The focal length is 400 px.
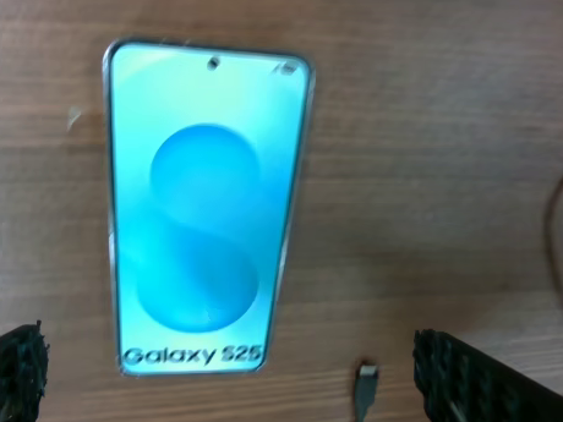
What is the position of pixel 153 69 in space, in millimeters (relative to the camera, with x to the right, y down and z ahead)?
(-43, -48, 130)

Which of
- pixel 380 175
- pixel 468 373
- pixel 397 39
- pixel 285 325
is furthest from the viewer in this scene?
pixel 285 325

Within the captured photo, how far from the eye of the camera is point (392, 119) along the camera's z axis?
171mm

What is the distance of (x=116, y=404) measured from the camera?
197mm

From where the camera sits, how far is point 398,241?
20.0cm

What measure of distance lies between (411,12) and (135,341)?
0.18 metres

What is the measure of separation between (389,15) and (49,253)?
0.16m

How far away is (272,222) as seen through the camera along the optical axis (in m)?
0.17

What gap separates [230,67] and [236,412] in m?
0.18

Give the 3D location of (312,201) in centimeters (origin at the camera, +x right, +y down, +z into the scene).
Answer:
(1.3, -0.4, 17.7)

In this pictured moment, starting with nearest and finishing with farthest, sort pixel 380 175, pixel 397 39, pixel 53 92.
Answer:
pixel 53 92, pixel 397 39, pixel 380 175

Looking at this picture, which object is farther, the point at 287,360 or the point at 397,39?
the point at 287,360

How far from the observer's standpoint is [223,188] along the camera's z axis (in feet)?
0.51

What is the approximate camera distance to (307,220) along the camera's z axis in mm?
181

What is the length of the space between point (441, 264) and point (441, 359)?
5.04 inches

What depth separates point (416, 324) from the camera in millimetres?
228

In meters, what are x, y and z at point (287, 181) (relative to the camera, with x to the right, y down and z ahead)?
(0.002, -0.012, 0.161)

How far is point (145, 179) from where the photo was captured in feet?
0.47

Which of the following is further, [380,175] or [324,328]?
[324,328]

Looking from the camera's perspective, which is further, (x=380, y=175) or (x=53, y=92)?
(x=380, y=175)

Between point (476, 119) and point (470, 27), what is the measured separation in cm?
3.9

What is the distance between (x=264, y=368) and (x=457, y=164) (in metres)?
0.14

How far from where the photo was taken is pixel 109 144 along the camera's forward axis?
0.452 feet
